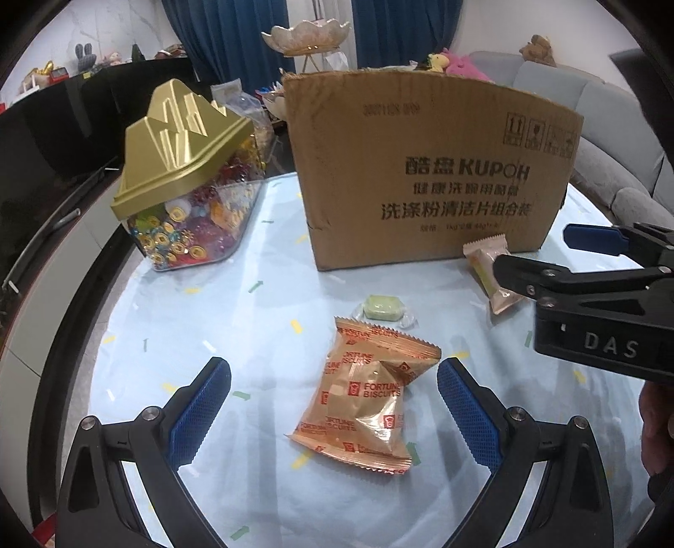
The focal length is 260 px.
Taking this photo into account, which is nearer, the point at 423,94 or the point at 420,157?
the point at 423,94

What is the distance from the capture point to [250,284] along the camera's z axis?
0.708ft

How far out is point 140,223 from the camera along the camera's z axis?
19.5 cm

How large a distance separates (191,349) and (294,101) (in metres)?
0.18

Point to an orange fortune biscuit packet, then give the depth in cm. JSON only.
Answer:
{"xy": [371, 400], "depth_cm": 11.2}

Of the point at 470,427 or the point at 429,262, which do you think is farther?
the point at 429,262

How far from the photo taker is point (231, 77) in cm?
167.3

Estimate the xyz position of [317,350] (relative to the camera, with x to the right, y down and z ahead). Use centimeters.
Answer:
(-1.1, 4.2, 16.8)

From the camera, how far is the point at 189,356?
0.566 feet

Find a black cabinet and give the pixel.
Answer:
(54, 139)

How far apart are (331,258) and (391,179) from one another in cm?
7.8

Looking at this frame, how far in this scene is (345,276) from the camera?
210 millimetres

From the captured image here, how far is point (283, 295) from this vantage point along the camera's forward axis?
20.3 centimetres

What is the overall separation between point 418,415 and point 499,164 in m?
0.17

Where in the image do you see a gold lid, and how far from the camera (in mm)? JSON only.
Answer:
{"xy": [185, 181], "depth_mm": 172}

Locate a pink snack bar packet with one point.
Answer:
(488, 275)

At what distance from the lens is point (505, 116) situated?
0.11 m

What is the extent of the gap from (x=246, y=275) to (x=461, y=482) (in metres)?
0.23

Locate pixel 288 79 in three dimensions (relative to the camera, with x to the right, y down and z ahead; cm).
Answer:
(-2.4, -10.9, 10.3)

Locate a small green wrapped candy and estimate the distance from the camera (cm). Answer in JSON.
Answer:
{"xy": [381, 307], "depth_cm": 17.8}

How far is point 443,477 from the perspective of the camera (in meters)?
0.10

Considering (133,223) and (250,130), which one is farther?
(250,130)

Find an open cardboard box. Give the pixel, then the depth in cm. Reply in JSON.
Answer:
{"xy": [429, 168], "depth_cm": 14.5}
